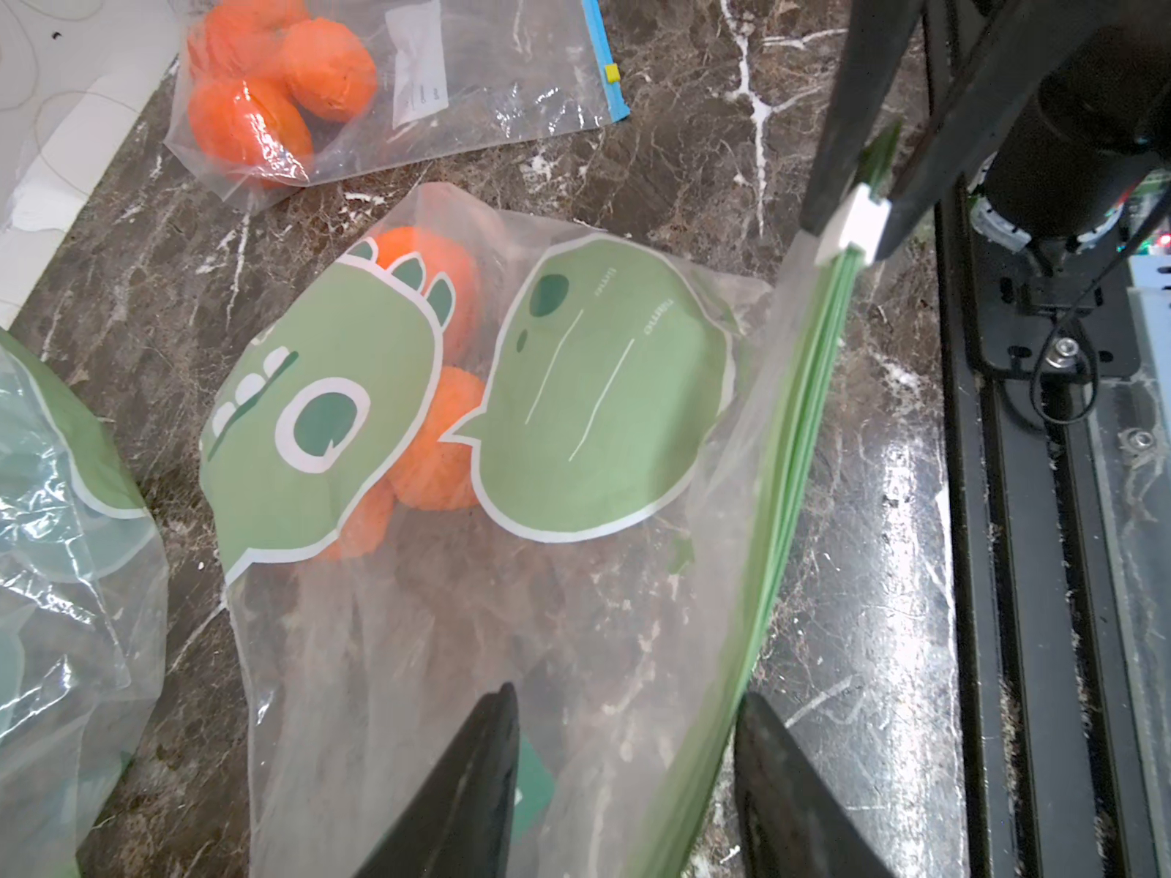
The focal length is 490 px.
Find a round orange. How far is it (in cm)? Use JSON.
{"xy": [244, 117], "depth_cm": 34.5}
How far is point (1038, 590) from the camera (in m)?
0.223
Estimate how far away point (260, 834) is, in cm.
23.6
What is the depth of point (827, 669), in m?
0.227
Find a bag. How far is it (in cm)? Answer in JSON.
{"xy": [337, 89], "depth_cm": 38.5}
